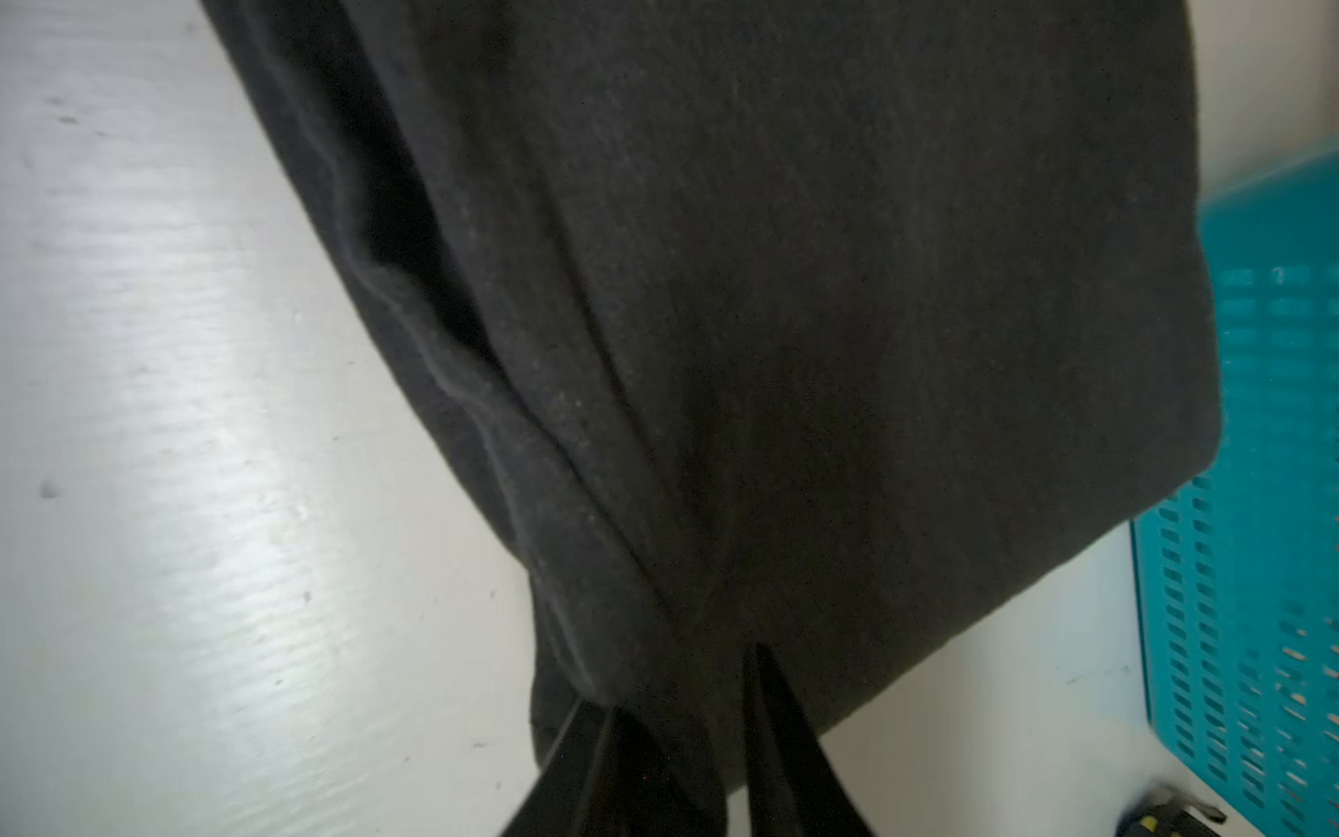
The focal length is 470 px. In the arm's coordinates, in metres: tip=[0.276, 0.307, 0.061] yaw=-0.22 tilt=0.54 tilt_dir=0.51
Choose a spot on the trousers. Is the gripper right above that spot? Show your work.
Trousers: at (797, 290)
Where the gripper would land: (606, 572)
Error right in the picture ≈ 0.040 m
Error up in the picture ≈ 0.074 m
Picture right, in the arm's axes = (cos(yaw), sin(yaw)) = (cos(-0.22), sin(-0.22)) = (0.976, -0.218)
Picture up, in the arm's axes = (-sin(yaw), cos(yaw)) = (0.218, 0.976)
Move = error right · picture right + error up · picture up = 0.040 · (0.976, -0.218) + 0.074 · (0.218, 0.976) = (0.055, 0.064) m
Goal = tip + move = (0.276, 0.307) + (0.055, 0.064) = (0.331, 0.371) m
Distance to move = √(0.055² + 0.064²) = 0.084 m
Lined up (within 0.02 m)? 0.084 ≥ 0.02, so no
